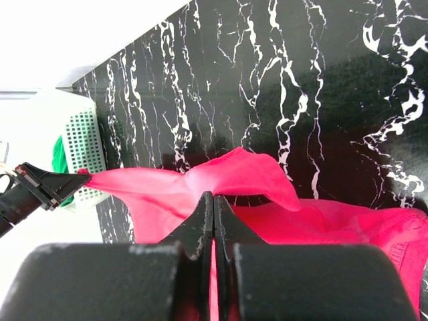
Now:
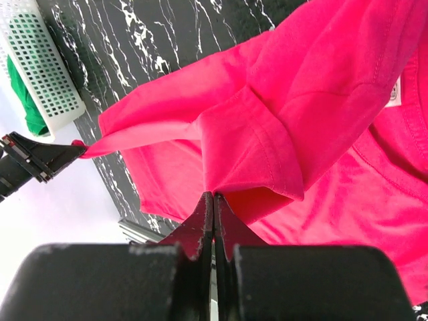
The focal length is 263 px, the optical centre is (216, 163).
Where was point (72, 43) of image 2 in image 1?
[117, 145]
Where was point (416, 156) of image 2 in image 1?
out of view
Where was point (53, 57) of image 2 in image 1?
[97, 149]
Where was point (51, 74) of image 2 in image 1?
[91, 164]
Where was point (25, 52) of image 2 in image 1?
[76, 145]
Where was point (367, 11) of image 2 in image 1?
hidden
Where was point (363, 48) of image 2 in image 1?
hidden
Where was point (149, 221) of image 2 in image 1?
hidden
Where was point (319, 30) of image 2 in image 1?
hidden
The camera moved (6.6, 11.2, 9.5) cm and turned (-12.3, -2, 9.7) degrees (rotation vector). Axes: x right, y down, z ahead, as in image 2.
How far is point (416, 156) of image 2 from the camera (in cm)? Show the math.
Same point in image 1: out of view, so can't triangulate
Depth ~ 20.9 cm
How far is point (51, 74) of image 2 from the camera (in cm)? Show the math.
Same point in image 1: (91, 164)
Lens distortion: small
Without the rotation = (91, 164) rotated by (12.3, 2, -9.7) degrees = (98, 128)
Shift in y = 128 - 74 = 54 px
Pixels from centre = 128 - 163 = -35 px
Depth = (focal length * move down - pixels from centre * move ahead) / shift = (263 * 11.2 - (-35) * 9.5) / 54 = (2945.6 - (-332.5)) / 54 = 3278.1 / 54 = 60.7 cm
